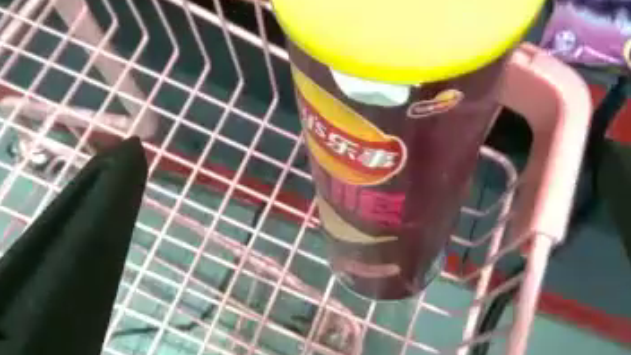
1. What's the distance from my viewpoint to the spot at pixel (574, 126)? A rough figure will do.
About 24 cm.
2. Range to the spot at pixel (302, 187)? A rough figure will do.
About 89 cm.
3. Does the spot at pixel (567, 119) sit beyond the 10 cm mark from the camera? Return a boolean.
True
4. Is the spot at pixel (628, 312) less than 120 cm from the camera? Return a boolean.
True
